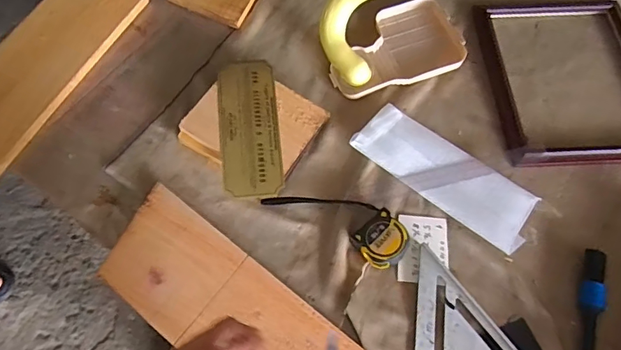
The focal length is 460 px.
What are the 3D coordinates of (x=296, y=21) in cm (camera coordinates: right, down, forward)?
(-2.4, -26.9, 80.6)

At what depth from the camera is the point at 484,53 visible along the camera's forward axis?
2.597 ft

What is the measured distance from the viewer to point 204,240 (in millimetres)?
640

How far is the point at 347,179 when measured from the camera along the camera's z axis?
69.7 cm

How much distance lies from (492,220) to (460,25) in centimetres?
35.5

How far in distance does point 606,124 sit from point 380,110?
35.5cm

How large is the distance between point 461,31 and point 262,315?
571 millimetres

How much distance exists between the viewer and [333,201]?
27.09 inches

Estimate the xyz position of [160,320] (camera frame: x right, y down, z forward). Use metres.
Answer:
(-0.198, 0.193, 0.613)

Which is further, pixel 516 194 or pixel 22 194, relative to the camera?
pixel 22 194

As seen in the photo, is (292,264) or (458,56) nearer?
(292,264)

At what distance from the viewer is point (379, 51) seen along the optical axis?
2.592 ft

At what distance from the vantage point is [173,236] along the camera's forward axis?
25.30 inches

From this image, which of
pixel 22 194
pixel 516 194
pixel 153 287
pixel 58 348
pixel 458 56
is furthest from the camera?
pixel 22 194

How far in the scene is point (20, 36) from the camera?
757 mm

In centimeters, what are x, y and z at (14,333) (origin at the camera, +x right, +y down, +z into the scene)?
(-83.5, 44.8, 129.3)

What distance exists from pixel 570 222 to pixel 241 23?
609 mm

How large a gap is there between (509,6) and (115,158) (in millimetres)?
732

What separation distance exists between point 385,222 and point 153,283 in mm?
325

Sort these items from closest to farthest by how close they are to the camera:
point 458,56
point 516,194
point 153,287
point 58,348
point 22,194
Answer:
1. point 153,287
2. point 516,194
3. point 458,56
4. point 58,348
5. point 22,194

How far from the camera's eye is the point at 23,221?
142.0cm

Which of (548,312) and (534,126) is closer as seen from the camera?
(548,312)

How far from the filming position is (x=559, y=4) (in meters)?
0.848
